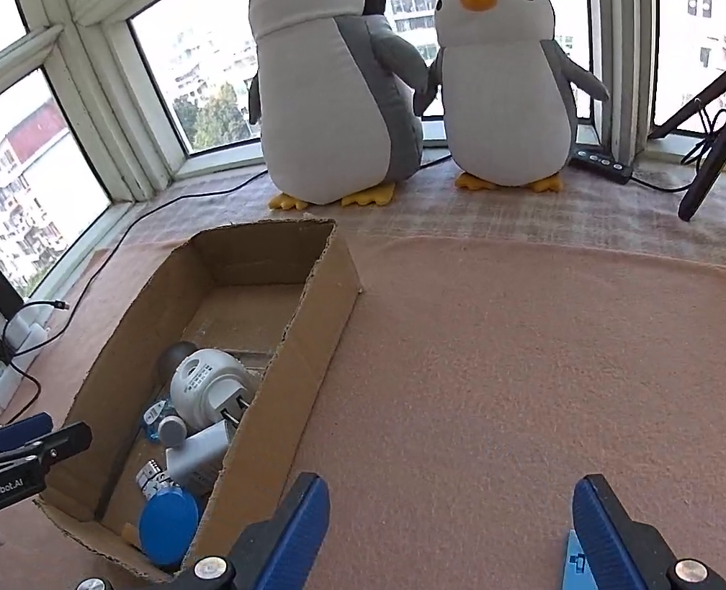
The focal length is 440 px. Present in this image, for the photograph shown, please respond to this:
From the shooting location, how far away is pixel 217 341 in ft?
1.160

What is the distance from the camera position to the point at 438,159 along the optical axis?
0.482 m

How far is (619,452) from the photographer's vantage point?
0.651ft

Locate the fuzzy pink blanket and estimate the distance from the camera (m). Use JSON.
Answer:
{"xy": [590, 369], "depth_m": 0.241}

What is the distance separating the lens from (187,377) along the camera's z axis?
0.264 metres

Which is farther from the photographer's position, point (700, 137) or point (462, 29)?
point (700, 137)

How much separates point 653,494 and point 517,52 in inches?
13.32

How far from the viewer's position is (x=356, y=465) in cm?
24.5

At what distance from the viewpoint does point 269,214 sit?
50.4 centimetres

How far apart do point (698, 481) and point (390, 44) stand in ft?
1.382

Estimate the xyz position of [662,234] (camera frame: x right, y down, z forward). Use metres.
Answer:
(0.244, -0.060, 0.308)

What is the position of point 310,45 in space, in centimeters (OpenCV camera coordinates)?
(-5.8, -23.3, 36.9)

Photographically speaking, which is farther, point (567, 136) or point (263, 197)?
point (263, 197)

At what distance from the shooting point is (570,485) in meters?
0.196

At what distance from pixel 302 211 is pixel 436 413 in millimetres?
300

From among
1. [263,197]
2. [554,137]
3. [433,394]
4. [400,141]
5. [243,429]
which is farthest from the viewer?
[263,197]

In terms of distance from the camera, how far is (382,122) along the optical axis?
1.329 feet

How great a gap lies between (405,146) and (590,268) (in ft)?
0.714
